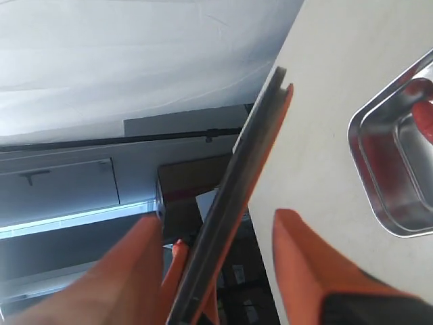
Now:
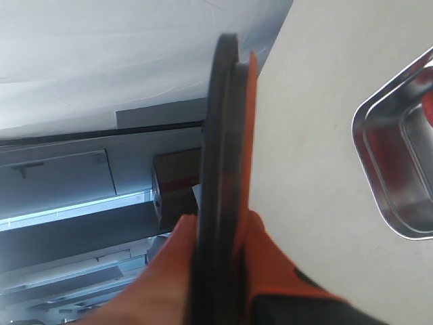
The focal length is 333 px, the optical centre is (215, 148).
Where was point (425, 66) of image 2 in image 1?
[413, 77]
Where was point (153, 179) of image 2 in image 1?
[157, 188]
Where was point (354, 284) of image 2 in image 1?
hidden
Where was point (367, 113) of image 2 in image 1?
[362, 120]
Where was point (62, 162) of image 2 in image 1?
[68, 170]
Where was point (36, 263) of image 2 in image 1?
[37, 272]
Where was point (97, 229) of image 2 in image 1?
[99, 239]
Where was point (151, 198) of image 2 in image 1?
[154, 207]
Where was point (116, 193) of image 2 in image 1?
[120, 203]
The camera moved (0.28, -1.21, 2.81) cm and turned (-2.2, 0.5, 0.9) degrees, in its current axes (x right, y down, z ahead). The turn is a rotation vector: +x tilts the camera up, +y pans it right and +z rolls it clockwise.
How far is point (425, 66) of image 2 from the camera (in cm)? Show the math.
In image 1: (413, 77)
Lens distortion: small
Corrected for the turn = (413, 77) rotated by (2.2, -0.5, -0.9) degrees = (410, 61)
Disparity in x = 410 - 425 = -15 px
Pixels from centre = 410 - 215 = 195 px
Depth = (focal length * move right - pixels from centre * move ahead) / disparity = (333 * 0.28 - 195 * 2.81) / (-15) = (93.24 - 547.95) / (-15) = -454.71 / (-15) = 30.3 cm
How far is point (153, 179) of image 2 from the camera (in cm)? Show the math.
In image 1: (157, 188)
Lens distortion: small
Corrected for the turn = (157, 188) rotated by (2.2, -0.5, -0.9) degrees = (155, 176)
Disparity in y = 176 - 179 = -3 px, too small to triangulate
Depth by eye ~ 201.5 cm
